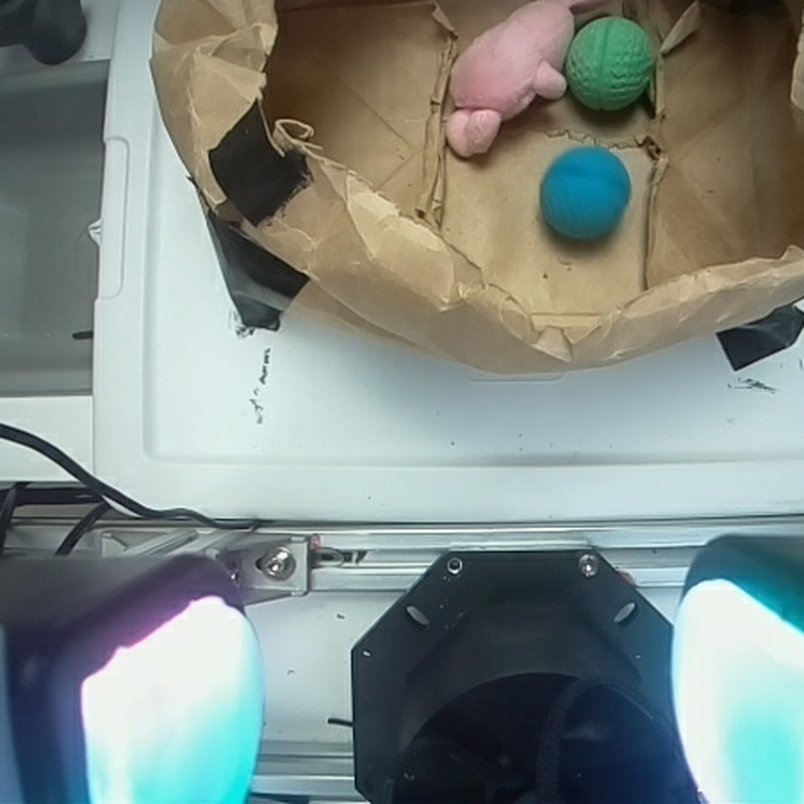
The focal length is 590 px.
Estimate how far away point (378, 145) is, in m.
0.286
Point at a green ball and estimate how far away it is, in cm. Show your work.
Position in the image: (610, 65)
Edge pixels: (611, 15), (611, 111)
Size in pixels = 111 - 15 = 96 px
True size ~ 4.1 cm
Distance = focal length * true size / size in pixels = 590 * 4.1 / 96 = 25.2 cm
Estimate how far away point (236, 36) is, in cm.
18.3
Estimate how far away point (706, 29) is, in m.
0.276
